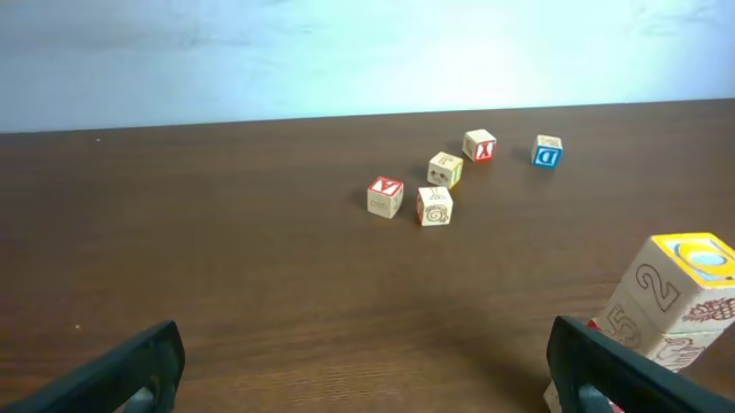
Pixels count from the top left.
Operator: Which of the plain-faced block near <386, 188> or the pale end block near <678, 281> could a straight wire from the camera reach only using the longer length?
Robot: the plain-faced block
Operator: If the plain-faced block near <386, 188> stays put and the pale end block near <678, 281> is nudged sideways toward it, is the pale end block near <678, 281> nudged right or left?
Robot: left
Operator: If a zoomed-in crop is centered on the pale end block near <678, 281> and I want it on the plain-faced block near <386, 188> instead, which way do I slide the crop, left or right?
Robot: left
